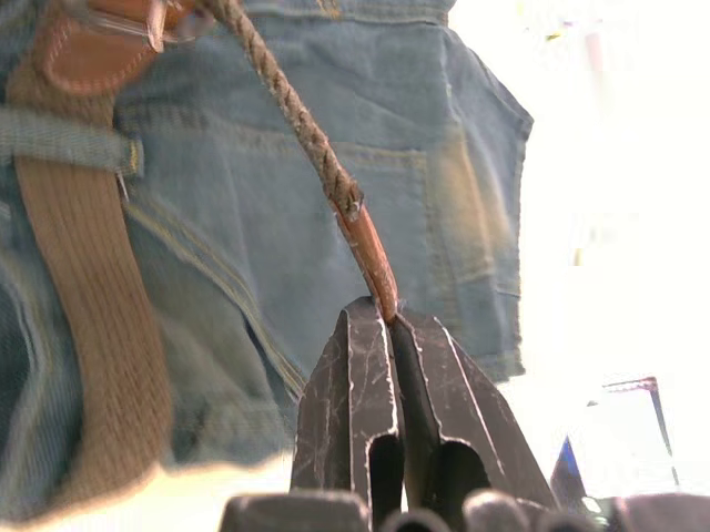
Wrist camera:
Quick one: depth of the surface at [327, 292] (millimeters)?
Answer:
That's 230 mm.
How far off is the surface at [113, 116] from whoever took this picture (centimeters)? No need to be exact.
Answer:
Roughly 15 cm from the viewpoint.
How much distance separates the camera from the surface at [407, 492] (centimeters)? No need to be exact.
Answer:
About 7 cm from the camera.
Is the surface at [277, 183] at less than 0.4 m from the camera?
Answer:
yep
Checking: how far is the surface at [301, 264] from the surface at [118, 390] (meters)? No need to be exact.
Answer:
Looks like 0.10 m.
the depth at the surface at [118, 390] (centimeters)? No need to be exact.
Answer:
Roughly 13 cm.
